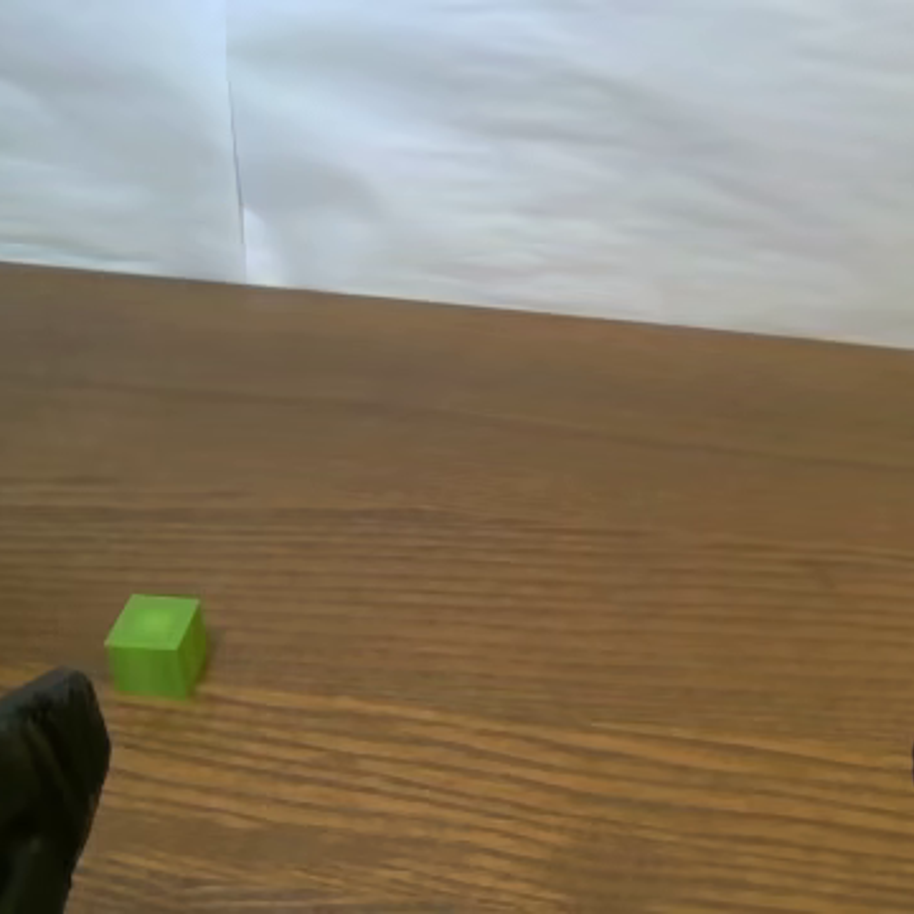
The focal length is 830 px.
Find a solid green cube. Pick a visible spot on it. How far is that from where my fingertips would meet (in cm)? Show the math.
Where the fingertips would meet: at (509, 721), depth ≈ 9.9 cm
Solid green cube: at (158, 635), depth ≈ 29.9 cm
Forward = object depth - fingertip depth = 29.9 - 9.9 = 20.0 cm
Right of the fingertips ≈ -12.6 cm
Down from the fingertips ≈ 3.1 cm
Straight-line distance = √(forward² + right² + down²) = √(20.0² + (-12.6)² + 3.1²) = 23.8 cm
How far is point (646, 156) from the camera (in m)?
0.570
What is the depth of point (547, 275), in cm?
62.4
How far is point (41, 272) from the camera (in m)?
0.631
